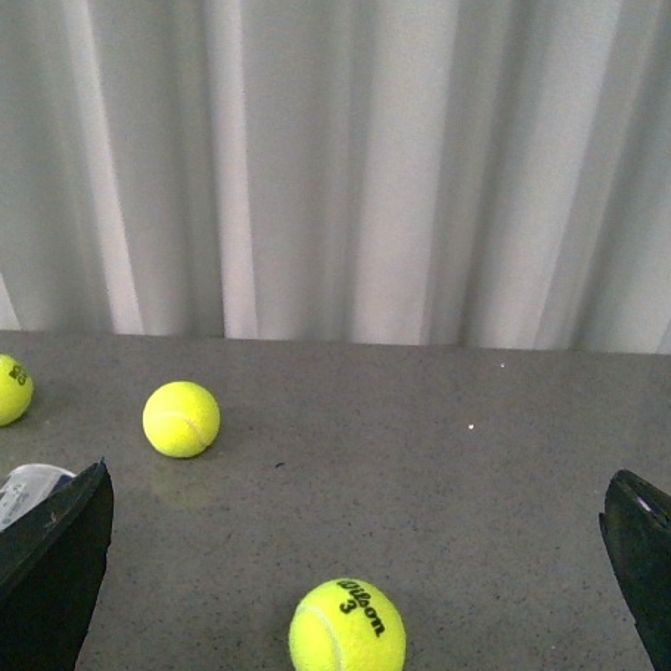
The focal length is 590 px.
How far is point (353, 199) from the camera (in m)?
0.65
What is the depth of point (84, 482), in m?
0.09
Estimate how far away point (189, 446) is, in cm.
51.1
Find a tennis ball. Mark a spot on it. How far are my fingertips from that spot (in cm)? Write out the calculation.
Where the fingertips would meet: at (347, 484), depth ~ 10.0 cm
Tennis ball: at (348, 637), depth ~ 31.7 cm
Forward = object depth - fingertip depth = 31.7 - 10.0 = 21.7 cm
Right of the fingertips ~ 1.8 cm
Down from the fingertips ~ 13.2 cm
Straight-line distance = sqrt(forward**2 + right**2 + down**2) = sqrt(21.7**2 + 1.8**2 + 13.2**2) = 25.5 cm
